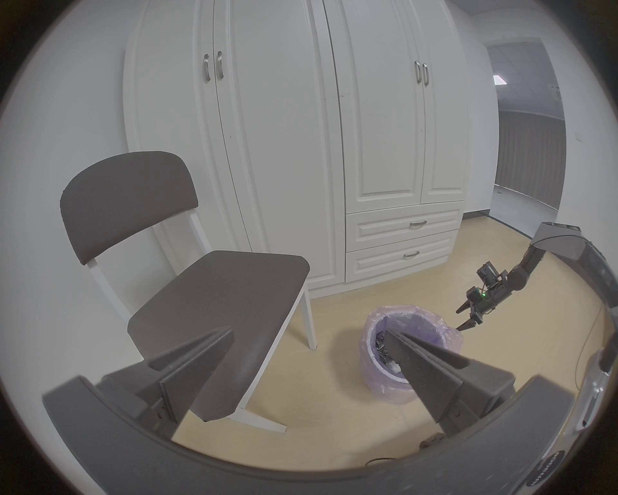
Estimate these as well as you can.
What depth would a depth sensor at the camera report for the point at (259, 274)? 38.4 cm
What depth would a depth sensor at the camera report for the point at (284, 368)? 56.0 cm
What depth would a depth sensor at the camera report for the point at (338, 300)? 85.0 cm
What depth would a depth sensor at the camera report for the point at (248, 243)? 64.9 cm
